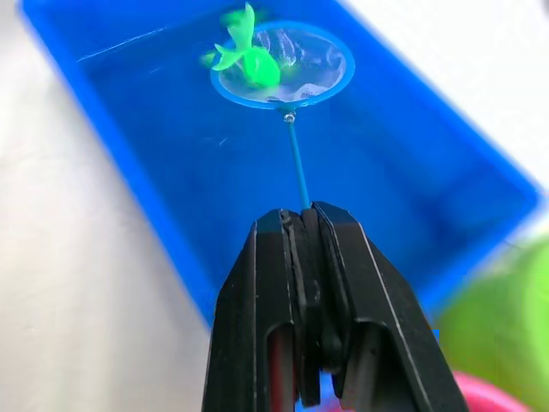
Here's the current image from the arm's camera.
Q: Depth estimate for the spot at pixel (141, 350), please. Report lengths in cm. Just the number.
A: 18.3
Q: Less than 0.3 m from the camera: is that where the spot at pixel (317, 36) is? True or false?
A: True.
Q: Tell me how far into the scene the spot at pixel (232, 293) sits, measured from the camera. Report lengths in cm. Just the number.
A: 6.3
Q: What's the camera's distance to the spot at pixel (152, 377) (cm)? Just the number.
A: 17.7
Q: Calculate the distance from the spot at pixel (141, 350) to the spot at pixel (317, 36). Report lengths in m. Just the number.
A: 0.206
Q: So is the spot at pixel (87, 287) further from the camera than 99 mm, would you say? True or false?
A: True.
